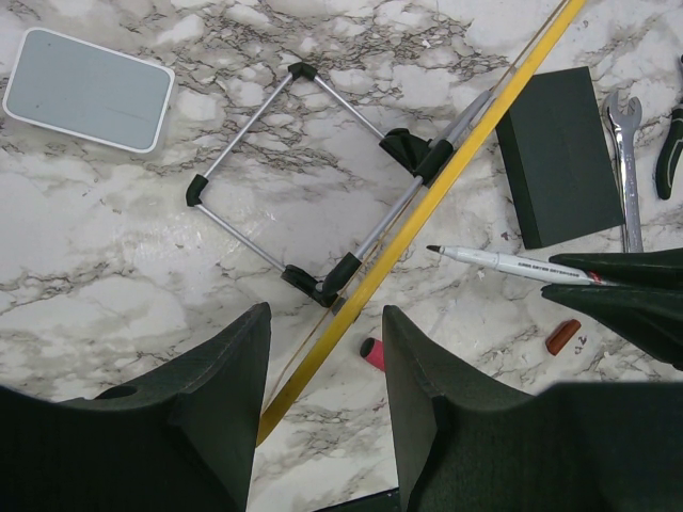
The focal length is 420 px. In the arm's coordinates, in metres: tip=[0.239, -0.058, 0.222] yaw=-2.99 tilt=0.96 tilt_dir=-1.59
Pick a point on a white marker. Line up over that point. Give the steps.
White marker: at (531, 269)
Going straight down, the gripper lands at: (326, 314)
Offset right in the image ≈ 0.111 m
Offset up in the image ≈ 0.018 m
Image right, in the arm's axes = (cos(yaw), sin(yaw)) = (cos(-2.99), sin(-2.99)) = (-0.989, -0.151)
Image up, in the arm's axes = (-sin(yaw), cos(yaw)) = (0.151, -0.989)
Move = offset right × image right + offset up × image up = 0.111 × (-0.989, -0.151) + 0.018 × (0.151, -0.989) = (-0.107, -0.035) m
New position = tip + move = (0.239, -0.058) + (-0.107, -0.035) = (0.132, -0.093) m
Length of the move = √((-0.107)² + (-0.035)²) = 0.113 m
Lined up already (within 0.02 m)? 0.113 ≥ 0.02, so no
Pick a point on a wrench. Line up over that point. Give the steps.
Wrench: at (624, 125)
Going straight down, the gripper lands at: (326, 314)
Offset right in the image ≈ 0.354 m
Offset up in the image ≈ 0.179 m
Image right, in the arm's axes = (cos(yaw), sin(yaw)) = (cos(-2.99), sin(-2.99)) = (-0.989, -0.151)
Image up, in the arm's axes = (-sin(yaw), cos(yaw)) = (0.151, -0.989)
Move = offset right × image right + offset up × image up = 0.354 × (-0.989, -0.151) + 0.179 × (0.151, -0.989) = (-0.323, -0.230) m
New position = tip + move = (0.239, -0.058) + (-0.323, -0.230) = (-0.084, -0.288) m
Length of the move = √((-0.323)² + (-0.230)²) = 0.397 m
Lined up already (within 0.02 m)? 0.397 ≥ 0.02, so no
